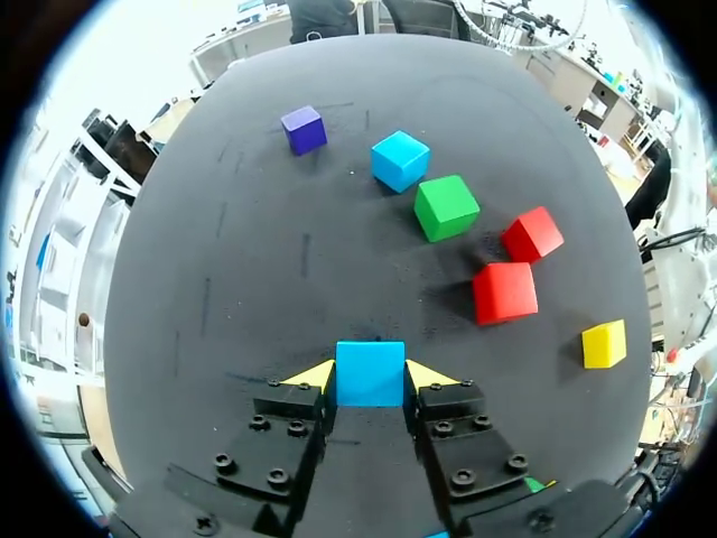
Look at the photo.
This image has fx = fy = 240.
**Question:** Tell me how much more distant the table seen at [257, 280] is than the blue cube seen at [371, 369].
**Answer:** 5.4 cm

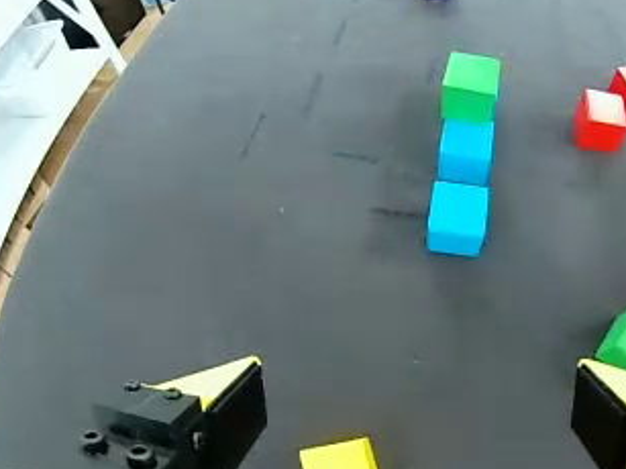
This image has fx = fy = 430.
**Question:** Tell me how much more distant pixel [145, 131] is than pixel [374, 398].
**Answer:** 12.1 cm

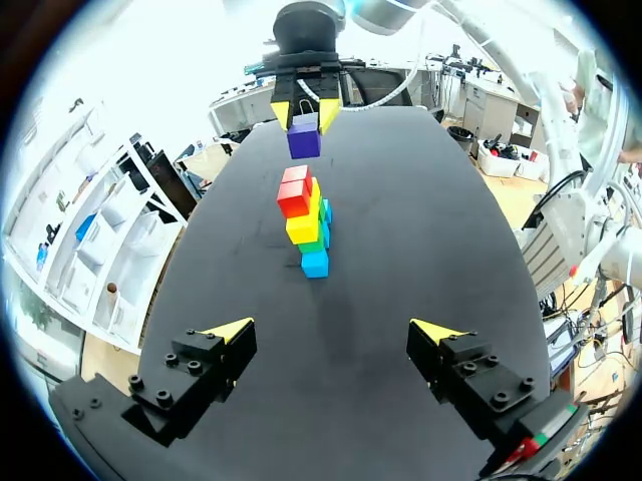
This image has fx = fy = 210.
**Question:** Tell me how much more distant pixel [313, 282] is than the red cubes seen at [296, 193].
**Answer:** 7.0 cm

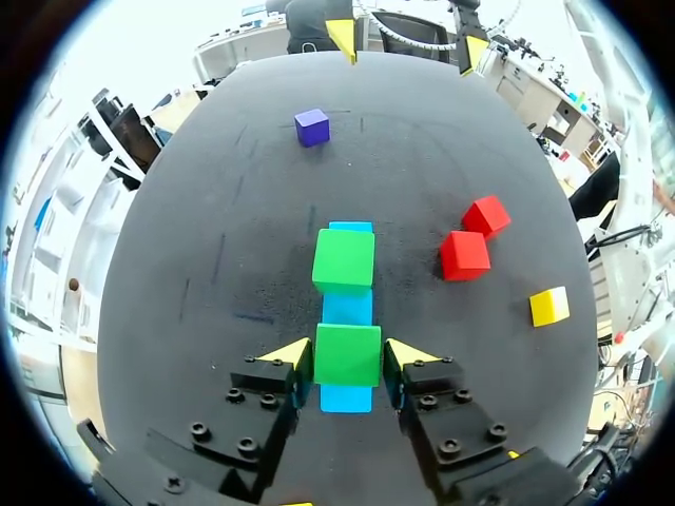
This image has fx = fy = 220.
**Question:** Tell me how much more distant pixel [497, 163] is than the green cube seen at [349, 357].
**Answer:** 13.4 cm

